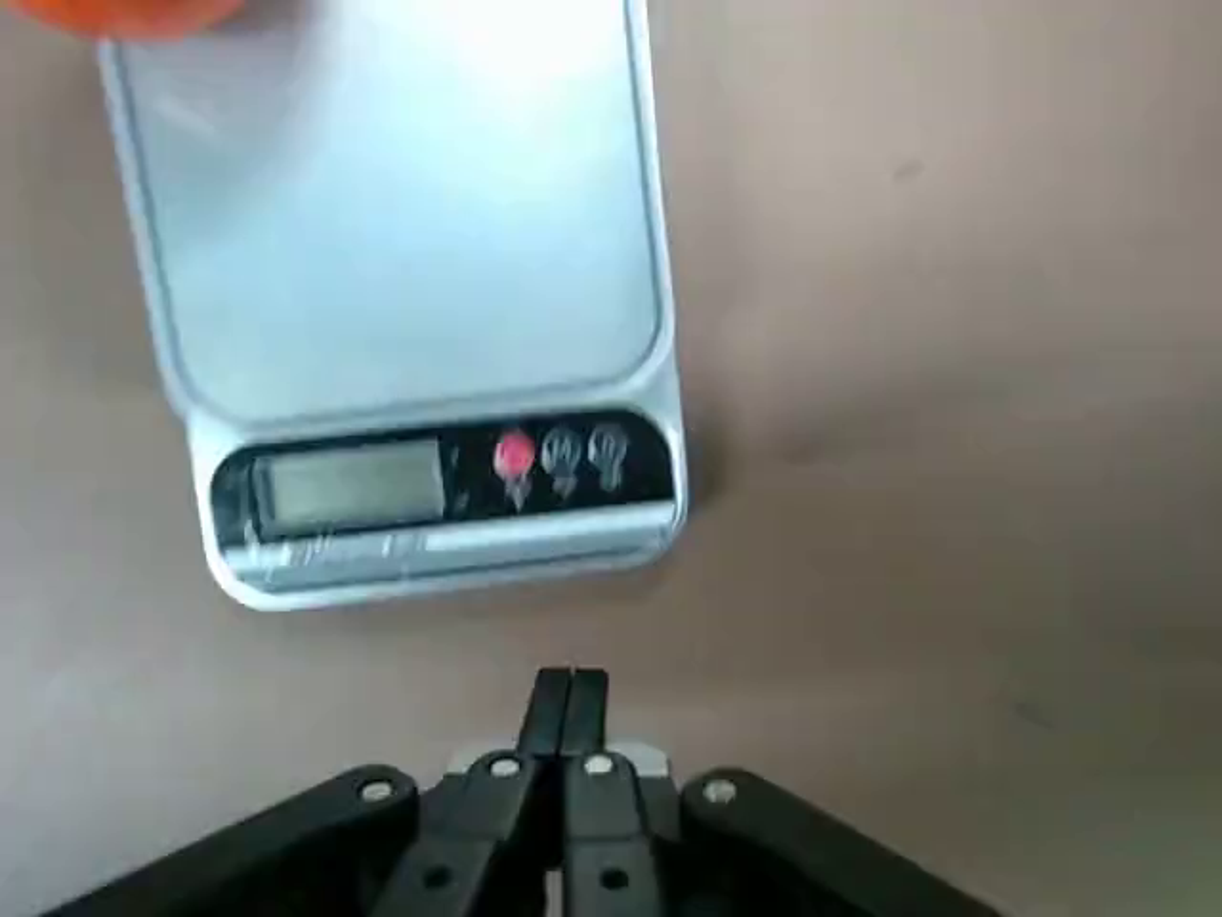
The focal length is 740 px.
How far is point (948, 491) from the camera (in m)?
0.27
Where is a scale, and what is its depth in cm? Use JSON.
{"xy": [413, 308], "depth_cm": 20.8}
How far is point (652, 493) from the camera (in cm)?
23.6
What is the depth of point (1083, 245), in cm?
26.1
